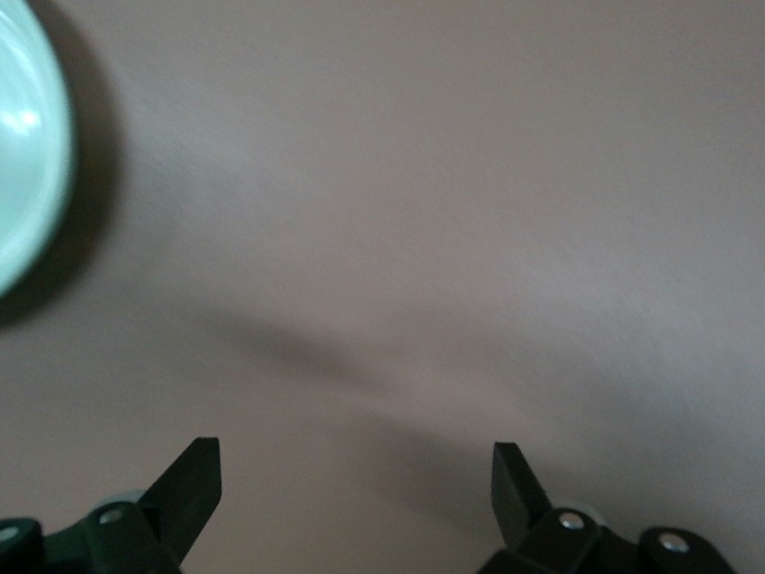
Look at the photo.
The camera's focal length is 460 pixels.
Question: Is the plate located at 36,108 on the gripper's right or left side?
(A) left
(B) right
Answer: A

Question: Q: Based on the wrist camera image, which vertical direction must the end effector shift to point directly at the plate located at 36,108?
(A) up
(B) down
Answer: A

Question: How far ahead of the fingertips is the plate located at 36,108, measured along the gripper's pointing direction?
(A) 2 cm
(B) 4 cm
(C) 8 cm
Answer: C

